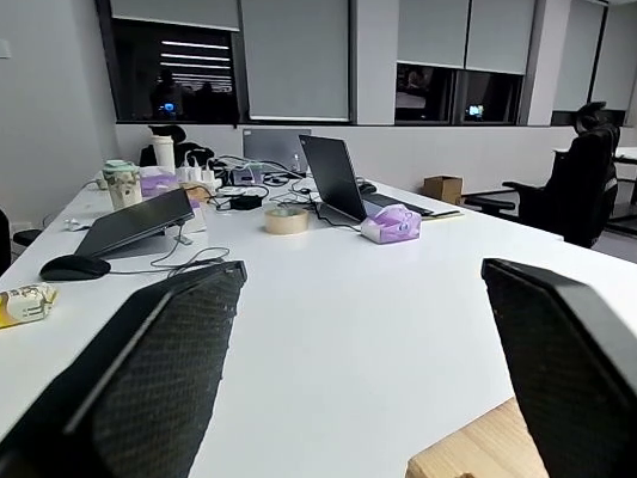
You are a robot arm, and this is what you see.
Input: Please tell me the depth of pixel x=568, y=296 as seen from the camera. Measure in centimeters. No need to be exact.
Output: About 6 centimeters.
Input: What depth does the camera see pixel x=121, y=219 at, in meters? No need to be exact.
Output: About 0.92 meters.
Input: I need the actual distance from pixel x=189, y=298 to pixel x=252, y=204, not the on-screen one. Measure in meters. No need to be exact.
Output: About 1.11 meters.
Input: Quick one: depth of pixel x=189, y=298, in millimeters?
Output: About 73 millimeters.
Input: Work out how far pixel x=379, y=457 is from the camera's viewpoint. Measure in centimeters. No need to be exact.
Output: About 30 centimeters.
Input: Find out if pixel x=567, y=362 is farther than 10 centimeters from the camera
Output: No.
